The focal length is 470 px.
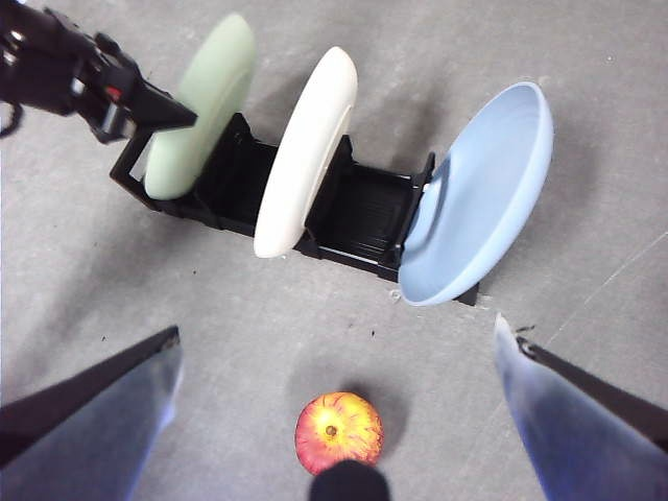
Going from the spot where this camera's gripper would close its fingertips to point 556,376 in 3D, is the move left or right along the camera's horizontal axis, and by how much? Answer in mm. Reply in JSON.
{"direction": "right", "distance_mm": 43}

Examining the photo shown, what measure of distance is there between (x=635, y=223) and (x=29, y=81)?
20.37 inches

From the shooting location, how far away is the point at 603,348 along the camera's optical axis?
0.41 m

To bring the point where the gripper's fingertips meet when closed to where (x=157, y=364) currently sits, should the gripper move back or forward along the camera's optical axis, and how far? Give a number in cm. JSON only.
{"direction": "back", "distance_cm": 2.9}

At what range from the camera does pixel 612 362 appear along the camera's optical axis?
0.41 metres

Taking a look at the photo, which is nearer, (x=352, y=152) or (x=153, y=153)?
(x=153, y=153)

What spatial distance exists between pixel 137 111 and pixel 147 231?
0.752 feet

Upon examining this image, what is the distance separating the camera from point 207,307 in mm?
507

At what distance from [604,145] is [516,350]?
1.503ft

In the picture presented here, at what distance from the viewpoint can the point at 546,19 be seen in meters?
0.56

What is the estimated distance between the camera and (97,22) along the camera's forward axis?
735 mm

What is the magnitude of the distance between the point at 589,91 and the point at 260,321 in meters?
0.43

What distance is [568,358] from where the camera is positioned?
0.42m

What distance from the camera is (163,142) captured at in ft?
1.30

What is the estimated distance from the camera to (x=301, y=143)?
32.4cm

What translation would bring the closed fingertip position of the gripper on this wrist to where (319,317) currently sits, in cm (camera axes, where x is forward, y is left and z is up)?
(34.4, 2.3, -4.4)

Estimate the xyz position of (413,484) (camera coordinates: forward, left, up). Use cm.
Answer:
(7.3, -1.1, -3.7)

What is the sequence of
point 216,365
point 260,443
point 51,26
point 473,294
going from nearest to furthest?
point 260,443 → point 51,26 → point 473,294 → point 216,365

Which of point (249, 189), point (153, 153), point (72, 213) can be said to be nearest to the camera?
point (153, 153)

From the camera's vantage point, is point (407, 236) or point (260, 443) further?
point (407, 236)

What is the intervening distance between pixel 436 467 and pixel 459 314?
1.317ft

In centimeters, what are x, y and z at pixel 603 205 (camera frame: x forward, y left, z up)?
(46.1, -25.5, 4.3)

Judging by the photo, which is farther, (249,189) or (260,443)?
(249,189)

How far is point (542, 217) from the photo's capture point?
47.0cm

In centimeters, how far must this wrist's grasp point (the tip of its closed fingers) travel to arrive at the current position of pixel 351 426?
26.8

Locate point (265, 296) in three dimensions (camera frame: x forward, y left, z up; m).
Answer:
(0.498, 0.081, -0.051)

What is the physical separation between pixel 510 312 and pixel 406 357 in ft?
0.35
